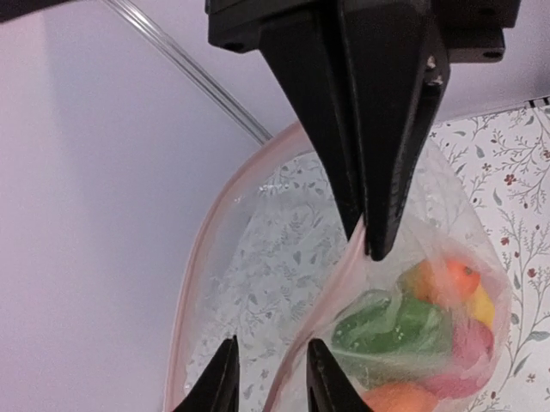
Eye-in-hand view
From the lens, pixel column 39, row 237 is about 16 inches away.
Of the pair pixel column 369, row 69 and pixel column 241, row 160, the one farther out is pixel column 241, row 160.
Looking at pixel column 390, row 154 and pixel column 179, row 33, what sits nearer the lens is pixel column 390, row 154.
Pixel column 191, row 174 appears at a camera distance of 25 inches.
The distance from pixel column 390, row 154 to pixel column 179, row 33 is 27 inches.
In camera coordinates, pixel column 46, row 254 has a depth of 16 inches.
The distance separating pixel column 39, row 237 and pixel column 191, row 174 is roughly 14 inches.
